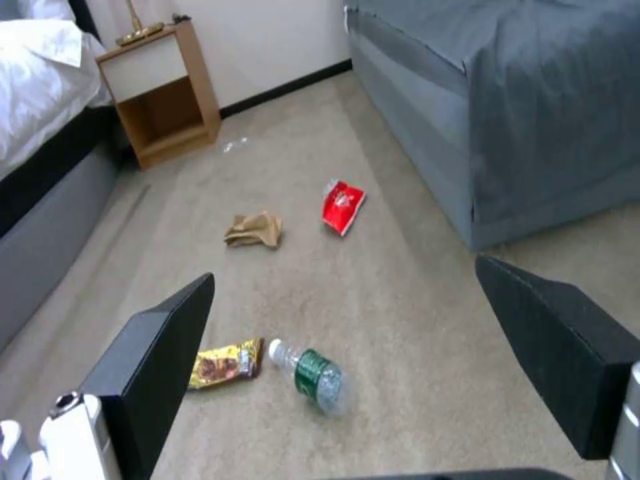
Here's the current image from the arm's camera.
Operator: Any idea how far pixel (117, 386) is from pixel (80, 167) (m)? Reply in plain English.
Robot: About 1.668m apart.
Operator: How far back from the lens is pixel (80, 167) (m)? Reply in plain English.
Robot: It's 1.397m away.
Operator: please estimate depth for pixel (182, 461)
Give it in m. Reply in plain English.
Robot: 0.557m, roughly.
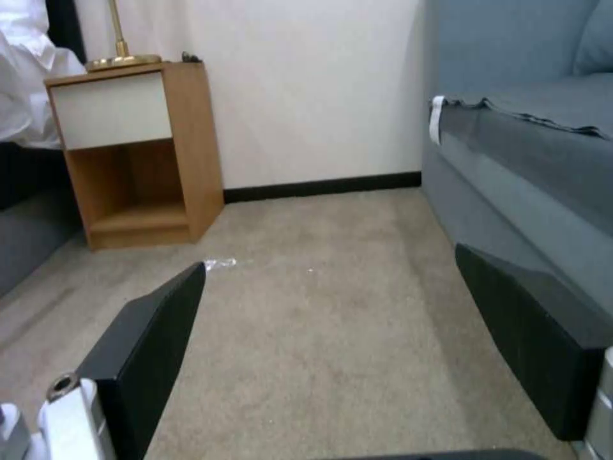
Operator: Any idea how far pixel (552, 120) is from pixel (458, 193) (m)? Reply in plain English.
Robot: About 0.376m apart.
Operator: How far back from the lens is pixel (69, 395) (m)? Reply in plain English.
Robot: It's 0.065m away.
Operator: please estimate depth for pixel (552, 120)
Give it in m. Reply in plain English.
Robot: 0.404m, roughly.
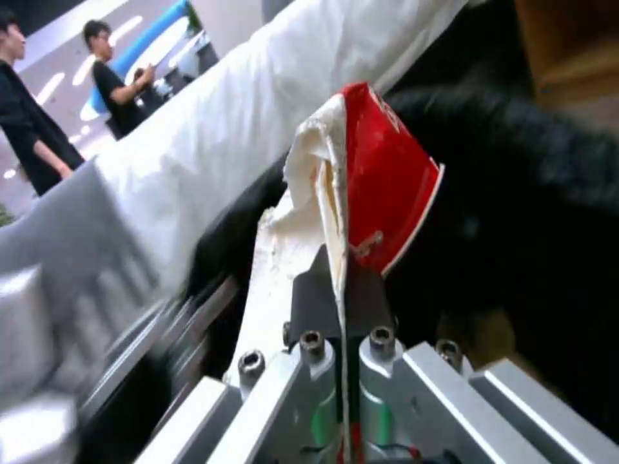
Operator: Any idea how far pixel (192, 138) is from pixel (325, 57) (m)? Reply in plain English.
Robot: About 0.311m apart.
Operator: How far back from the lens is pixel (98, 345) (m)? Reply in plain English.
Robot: It's 0.553m away.
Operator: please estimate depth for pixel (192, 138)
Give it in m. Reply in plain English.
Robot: 0.603m, roughly.
